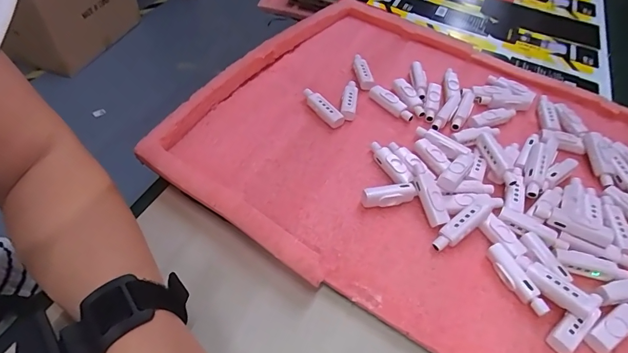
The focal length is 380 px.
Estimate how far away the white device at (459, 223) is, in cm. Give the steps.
Opposite edges: (435, 249), (487, 204)
True size: about 5.7 cm
Apparent size = sqrt((487 - 435)^2 + (249 - 204)^2) = 69 px
Distance = focal length * true size / apparent size = 380 * 5.7 / 69 = 31.4 cm
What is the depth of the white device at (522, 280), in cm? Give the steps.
Opposite edges: (490, 247), (544, 314)
True size: about 6.5 cm
Apparent size = sqrt((544 - 490)^2 + (314 - 247)^2) = 86 px
Distance = focal length * true size / apparent size = 380 * 6.5 / 86 = 28.7 cm
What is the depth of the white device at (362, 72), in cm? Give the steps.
Opposite edges: (355, 55), (369, 89)
True size: about 4.3 cm
Apparent size = sqrt((369 - 355)^2 + (89 - 55)^2) = 37 px
Distance = focal length * true size / apparent size = 380 * 4.3 / 37 = 44.2 cm
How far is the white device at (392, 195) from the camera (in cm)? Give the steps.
Opposite edges: (361, 200), (417, 192)
True size: about 4.9 cm
Apparent size = sqrt((417 - 361)^2 + (200 - 192)^2) = 57 px
Distance = focal length * true size / apparent size = 380 * 4.9 / 57 = 32.7 cm
